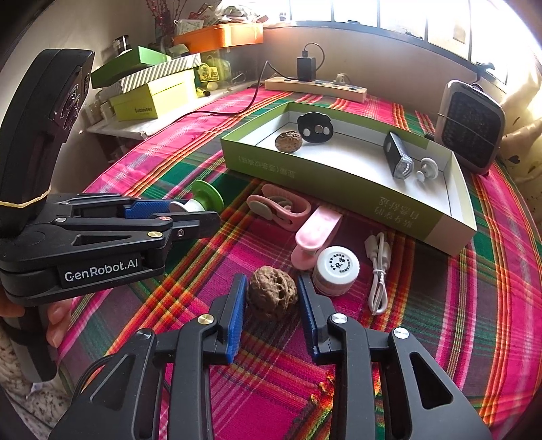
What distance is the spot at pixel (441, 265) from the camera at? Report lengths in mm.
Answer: It's 125 mm away.
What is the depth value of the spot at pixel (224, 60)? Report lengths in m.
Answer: The depth is 0.458 m.
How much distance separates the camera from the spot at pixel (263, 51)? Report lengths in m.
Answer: The depth is 0.523 m.
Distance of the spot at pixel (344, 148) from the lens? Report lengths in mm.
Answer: It's roughly 232 mm from the lens.
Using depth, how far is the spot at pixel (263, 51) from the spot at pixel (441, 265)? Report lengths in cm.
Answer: Looks like 76.0 cm.
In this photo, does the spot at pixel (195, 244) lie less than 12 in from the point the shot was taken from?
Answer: yep
